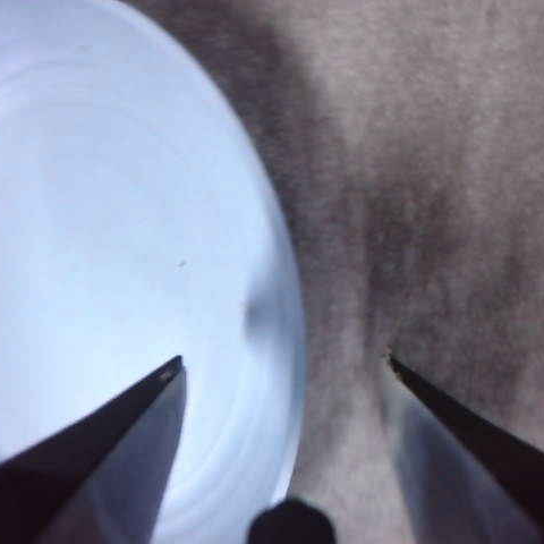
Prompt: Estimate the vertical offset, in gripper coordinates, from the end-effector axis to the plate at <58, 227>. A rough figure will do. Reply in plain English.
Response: For the arm to point straight at the plate at <58, 227>, its up/down shift in gripper coordinates is 2 centimetres up.

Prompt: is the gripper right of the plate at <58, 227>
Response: Yes.

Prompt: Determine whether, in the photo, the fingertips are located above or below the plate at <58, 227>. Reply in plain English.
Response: The fingertips appear below the plate at <58, 227> in the photo.

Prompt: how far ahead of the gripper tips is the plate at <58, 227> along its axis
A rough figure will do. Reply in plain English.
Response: The fingertips would draw level with the plate at <58, 227> after a forward move of 7 centimetres.

